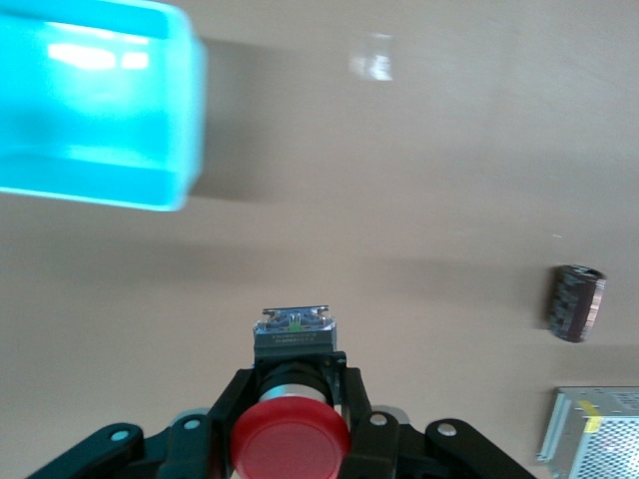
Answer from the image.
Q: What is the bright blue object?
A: It is a translucent blue plastic bin.
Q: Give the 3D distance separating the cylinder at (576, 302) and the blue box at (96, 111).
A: 0.397 m
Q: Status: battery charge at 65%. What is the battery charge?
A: The battery charge is 65%.
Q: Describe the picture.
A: A black gripper with a round red part reaches over a pale surface holding a blue bin, a small dark cylinder, a small clear item and a perforated metal box.
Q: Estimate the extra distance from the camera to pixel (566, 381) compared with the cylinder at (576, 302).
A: 0.061 m
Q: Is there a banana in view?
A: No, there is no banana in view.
